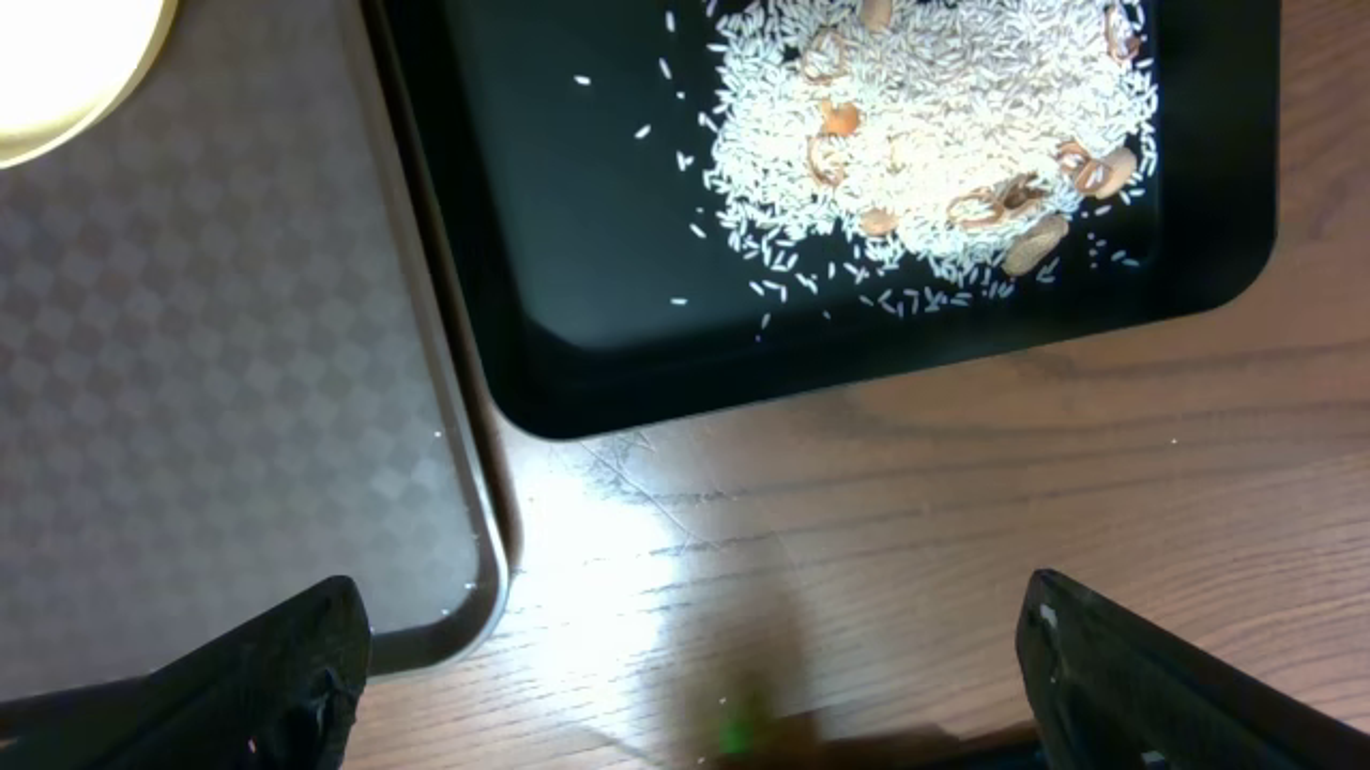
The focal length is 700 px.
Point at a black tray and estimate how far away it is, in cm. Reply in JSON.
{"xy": [555, 321], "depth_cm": 26.8}
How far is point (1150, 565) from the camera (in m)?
0.309
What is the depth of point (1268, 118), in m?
0.227
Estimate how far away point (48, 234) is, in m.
0.254
